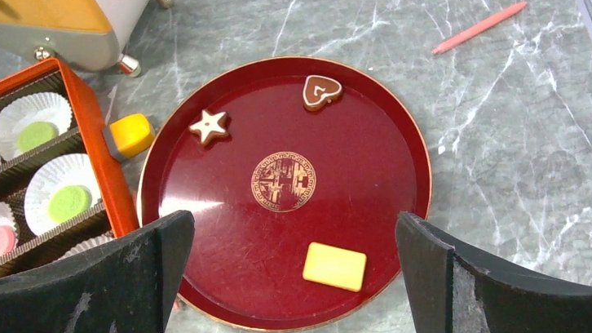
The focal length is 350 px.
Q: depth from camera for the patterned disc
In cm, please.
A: Close to 38.4 centimetres.
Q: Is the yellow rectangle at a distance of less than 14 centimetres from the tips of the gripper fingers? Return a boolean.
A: false
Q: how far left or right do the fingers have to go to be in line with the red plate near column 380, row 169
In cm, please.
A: About 8.3 centimetres to the right.
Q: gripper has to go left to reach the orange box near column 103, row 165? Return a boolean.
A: true
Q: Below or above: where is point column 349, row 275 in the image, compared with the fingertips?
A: Point column 349, row 275 appears below the fingertips in the image.
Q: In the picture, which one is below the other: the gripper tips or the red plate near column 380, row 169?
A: In the picture, the gripper tips are below the red plate near column 380, row 169.
